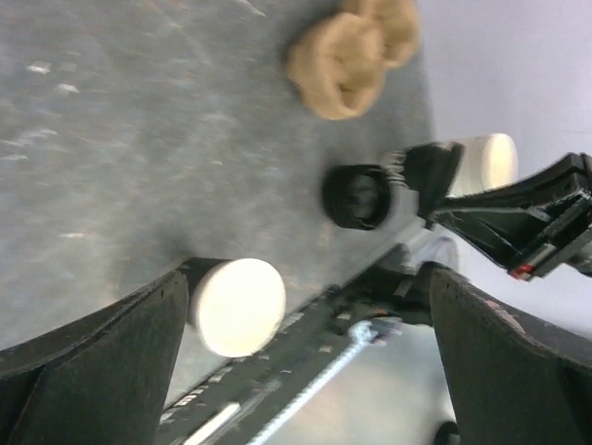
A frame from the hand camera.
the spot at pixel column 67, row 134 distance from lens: 373 mm.
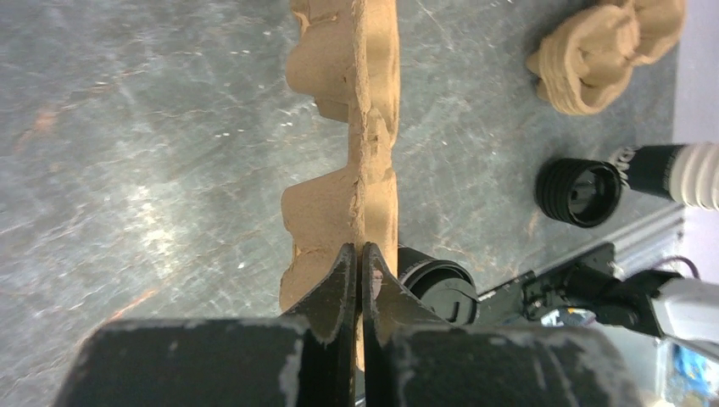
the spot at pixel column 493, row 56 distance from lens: 443 mm.
